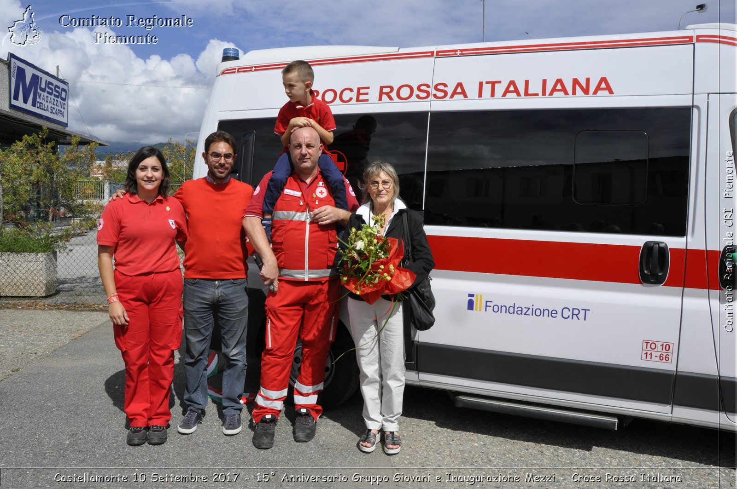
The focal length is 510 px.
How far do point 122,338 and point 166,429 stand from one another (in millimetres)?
734

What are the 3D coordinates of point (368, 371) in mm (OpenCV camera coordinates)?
(2, 840, 3350)

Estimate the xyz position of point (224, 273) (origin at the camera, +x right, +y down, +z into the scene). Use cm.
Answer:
(-99, 20, 347)

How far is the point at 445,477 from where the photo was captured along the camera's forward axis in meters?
3.09

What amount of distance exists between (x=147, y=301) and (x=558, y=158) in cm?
283

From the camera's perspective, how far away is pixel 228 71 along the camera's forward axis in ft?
13.9

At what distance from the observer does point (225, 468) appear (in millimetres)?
3133

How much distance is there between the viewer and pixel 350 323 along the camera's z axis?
11.3ft

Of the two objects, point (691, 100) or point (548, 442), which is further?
point (548, 442)

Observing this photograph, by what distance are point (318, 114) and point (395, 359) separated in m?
1.76

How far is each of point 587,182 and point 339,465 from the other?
235cm

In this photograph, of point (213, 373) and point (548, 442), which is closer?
point (548, 442)

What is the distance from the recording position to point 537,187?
324cm

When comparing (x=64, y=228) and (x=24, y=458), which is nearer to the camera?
(x=24, y=458)

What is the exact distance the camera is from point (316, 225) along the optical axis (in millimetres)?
3393

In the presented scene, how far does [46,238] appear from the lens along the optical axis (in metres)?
7.61

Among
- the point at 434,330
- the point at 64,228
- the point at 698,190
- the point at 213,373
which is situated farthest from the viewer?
the point at 64,228

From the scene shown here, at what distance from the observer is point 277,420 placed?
375 cm

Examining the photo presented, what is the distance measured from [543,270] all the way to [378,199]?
114cm

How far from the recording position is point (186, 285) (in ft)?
11.5

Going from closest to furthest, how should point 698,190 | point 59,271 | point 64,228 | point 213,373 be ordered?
point 698,190, point 213,373, point 64,228, point 59,271

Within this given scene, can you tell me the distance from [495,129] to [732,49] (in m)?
1.38

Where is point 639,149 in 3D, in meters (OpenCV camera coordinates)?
(1.63, -0.57, 3.06)
